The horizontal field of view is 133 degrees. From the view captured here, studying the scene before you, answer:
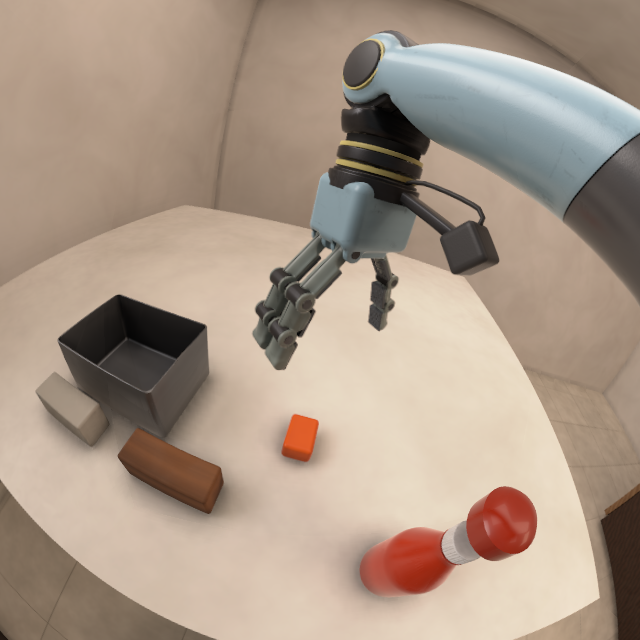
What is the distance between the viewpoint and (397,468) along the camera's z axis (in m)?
0.354

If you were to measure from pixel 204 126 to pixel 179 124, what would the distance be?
262 millimetres

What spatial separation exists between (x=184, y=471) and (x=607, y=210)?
369mm

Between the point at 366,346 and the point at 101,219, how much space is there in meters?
1.229

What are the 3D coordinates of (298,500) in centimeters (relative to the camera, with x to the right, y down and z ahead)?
(-2.7, 22.5, 29.0)

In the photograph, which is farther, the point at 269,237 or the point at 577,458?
the point at 577,458

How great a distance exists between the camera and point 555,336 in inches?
72.70

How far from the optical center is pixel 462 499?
1.031 feet

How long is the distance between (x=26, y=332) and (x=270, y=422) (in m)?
0.581

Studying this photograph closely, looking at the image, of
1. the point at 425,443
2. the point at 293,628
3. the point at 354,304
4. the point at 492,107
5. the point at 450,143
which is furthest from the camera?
the point at 354,304

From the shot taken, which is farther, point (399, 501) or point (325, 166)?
point (325, 166)

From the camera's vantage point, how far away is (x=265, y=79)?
1.328 meters

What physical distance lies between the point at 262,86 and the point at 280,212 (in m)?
0.952

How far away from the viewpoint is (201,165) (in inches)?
59.16

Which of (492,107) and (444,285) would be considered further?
(444,285)

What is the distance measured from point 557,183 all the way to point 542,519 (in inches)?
20.98

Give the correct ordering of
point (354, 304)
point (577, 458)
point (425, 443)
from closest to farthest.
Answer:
point (425, 443) < point (354, 304) < point (577, 458)

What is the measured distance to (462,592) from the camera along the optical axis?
0.189m

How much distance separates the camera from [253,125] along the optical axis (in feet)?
4.988

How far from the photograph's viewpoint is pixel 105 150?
2.459 ft

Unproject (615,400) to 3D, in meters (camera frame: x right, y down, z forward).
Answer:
(3.454, 0.941, 1.755)

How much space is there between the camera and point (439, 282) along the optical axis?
42.82 inches

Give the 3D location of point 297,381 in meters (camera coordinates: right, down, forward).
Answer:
(-0.039, 0.106, 0.466)
